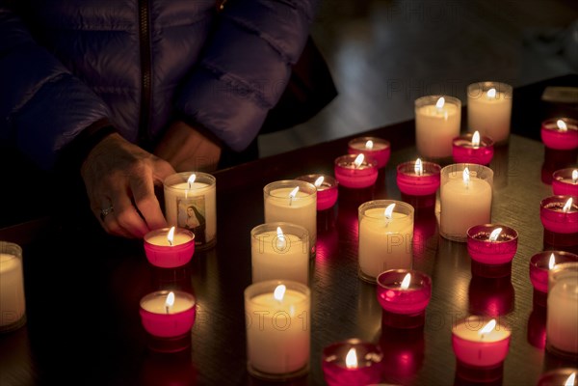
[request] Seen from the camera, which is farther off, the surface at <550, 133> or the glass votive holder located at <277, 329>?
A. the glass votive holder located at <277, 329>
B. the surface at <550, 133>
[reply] B.
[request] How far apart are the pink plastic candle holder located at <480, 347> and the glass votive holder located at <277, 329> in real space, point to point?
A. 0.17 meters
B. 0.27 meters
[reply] A.
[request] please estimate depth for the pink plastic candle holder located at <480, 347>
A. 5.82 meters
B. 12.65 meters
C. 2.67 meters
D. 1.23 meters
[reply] D.
